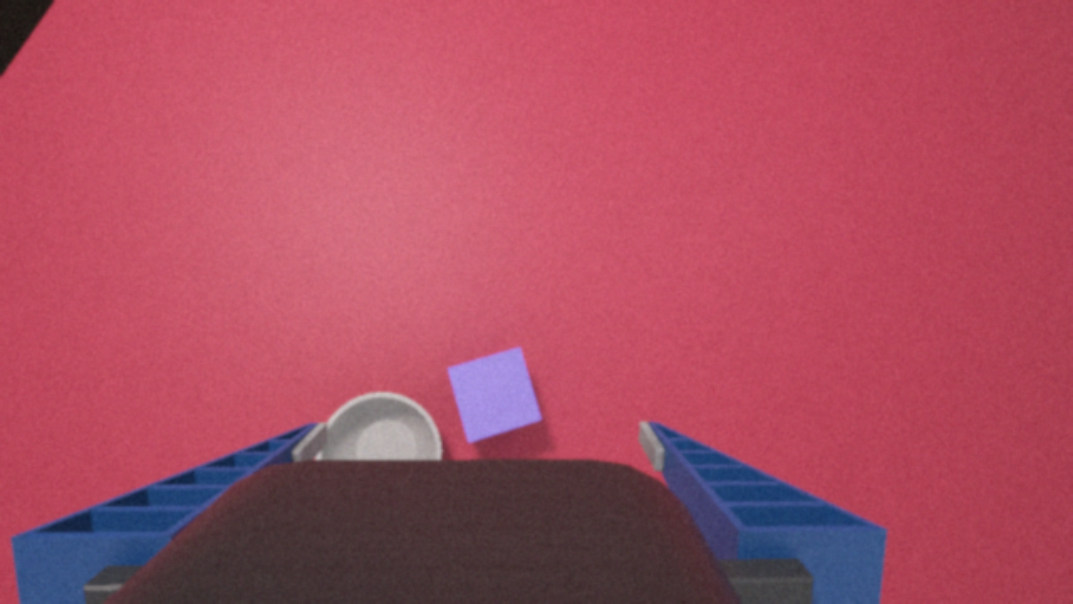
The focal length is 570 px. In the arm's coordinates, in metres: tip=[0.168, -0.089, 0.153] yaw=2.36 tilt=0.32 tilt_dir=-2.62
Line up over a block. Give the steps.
Block: pixel (493, 395)
Where the gripper would land: (476, 410)
Gap right in the image ≈ 0.012 m
Gap up in the image ≈ 0.011 m
Image right, in the arm's axes = (cos(yaw), sin(yaw)) = (cos(2.36), sin(2.36)) = (-0.710, 0.704)
Image up, in the arm's axes = (-sin(yaw), cos(yaw)) = (-0.704, -0.710)
Move = gap right × image right + gap up × image up = 0.012 × (-0.710, 0.704) + 0.011 × (-0.704, -0.710) = (-0.016, 0.001) m
Goal = tip + move = (0.168, -0.089) + (-0.016, 0.001) = (0.152, -0.088) m
Distance to move = √((-0.016)² + 0.001²) = 0.016 m
Lined up to begin with (within 0.02 m)? 0.016 < 0.02, so yes
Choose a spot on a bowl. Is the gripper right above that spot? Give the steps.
Bowl: pixel (381, 430)
Where the gripper would land: (476, 410)
Gap right in the image ≈ -0.069 m
Gap up in the image ≈ -0.016 m
Image right, in the arm's axes = (cos(yaw), sin(yaw)) = (cos(2.36), sin(2.36)) = (-0.710, 0.704)
Image up, in the arm's axes = (-sin(yaw), cos(yaw)) = (-0.704, -0.710)
Move = gap right × image right + gap up × image up = -0.069 × (-0.710, 0.704) + (-0.016) × (-0.704, -0.710) = (0.060, -0.037) m
Goal = tip + move = (0.168, -0.089) + (0.060, -0.037) = (0.228, -0.126) m
Distance to move = √(0.060² + (-0.037)²) = 0.070 m
Lined up (within 0.02 m)? 0.070 ≥ 0.02, so no
